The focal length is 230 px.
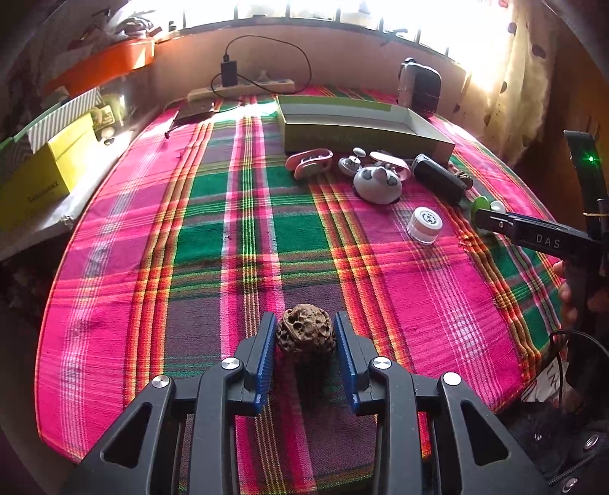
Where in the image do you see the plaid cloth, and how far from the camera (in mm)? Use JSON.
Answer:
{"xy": [236, 213], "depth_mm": 183}

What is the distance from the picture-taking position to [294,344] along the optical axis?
10.2cm

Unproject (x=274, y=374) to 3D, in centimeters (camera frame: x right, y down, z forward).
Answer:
(-1.6, 6.0, 11.1)

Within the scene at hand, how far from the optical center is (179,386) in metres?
0.067

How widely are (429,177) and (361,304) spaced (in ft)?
0.567

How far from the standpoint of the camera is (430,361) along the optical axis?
0.379 feet

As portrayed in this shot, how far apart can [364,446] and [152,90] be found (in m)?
0.783

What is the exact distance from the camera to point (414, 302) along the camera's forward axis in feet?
0.463

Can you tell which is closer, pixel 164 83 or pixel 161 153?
pixel 161 153

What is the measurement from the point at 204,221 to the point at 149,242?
0.050 m

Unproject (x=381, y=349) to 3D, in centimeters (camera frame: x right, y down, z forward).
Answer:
(4.4, 5.2, 12.1)

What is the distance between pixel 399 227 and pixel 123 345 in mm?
224

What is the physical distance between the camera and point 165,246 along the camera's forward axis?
0.157 meters

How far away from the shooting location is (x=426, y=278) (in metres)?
0.153

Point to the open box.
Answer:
(365, 125)

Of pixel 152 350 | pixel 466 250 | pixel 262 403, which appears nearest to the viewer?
pixel 262 403

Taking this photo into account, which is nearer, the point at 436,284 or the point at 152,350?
the point at 152,350

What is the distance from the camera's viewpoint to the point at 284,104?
0.314 m

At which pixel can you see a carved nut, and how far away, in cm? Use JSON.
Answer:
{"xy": [306, 334], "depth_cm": 10.1}

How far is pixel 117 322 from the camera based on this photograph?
11.6 centimetres
